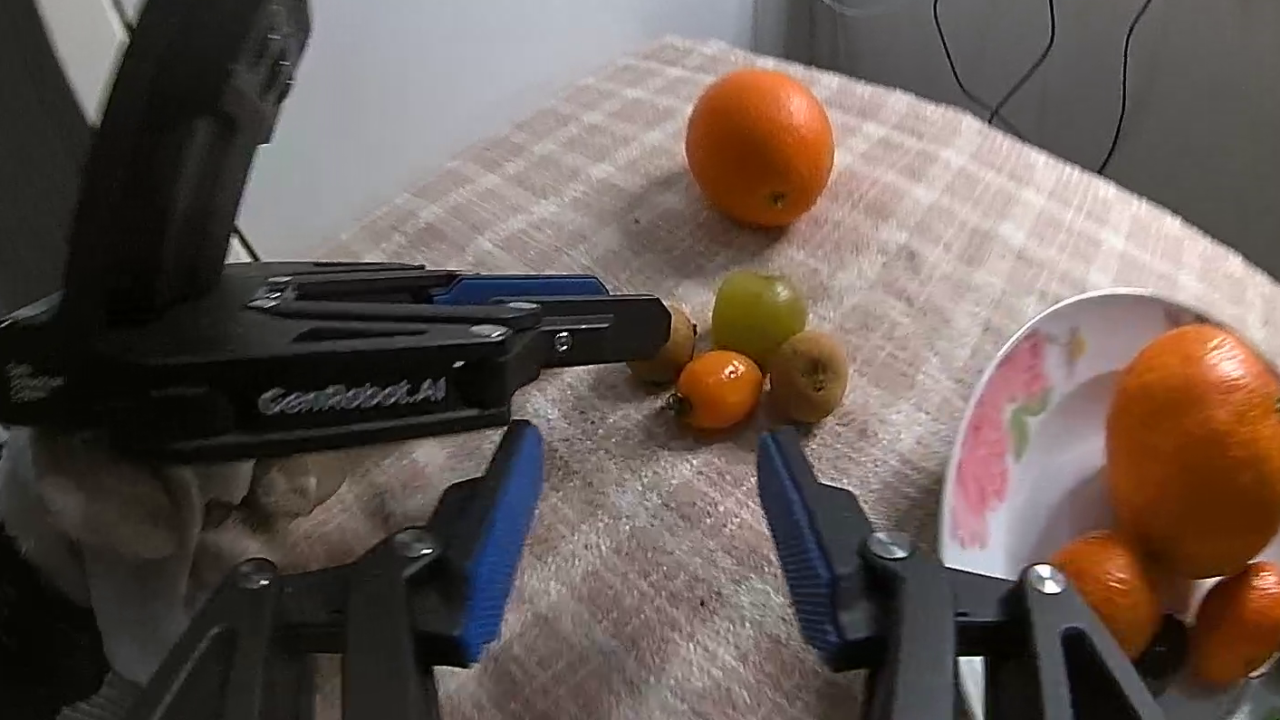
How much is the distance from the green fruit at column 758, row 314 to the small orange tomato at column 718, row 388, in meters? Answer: ~0.029 m.
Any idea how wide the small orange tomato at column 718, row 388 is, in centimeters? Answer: ~2.6 cm.
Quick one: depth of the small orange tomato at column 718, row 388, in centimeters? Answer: ~16.7 cm.
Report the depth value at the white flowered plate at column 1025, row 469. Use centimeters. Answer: ~12.6 cm.
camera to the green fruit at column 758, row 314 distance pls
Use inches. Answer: ~7.1 in.
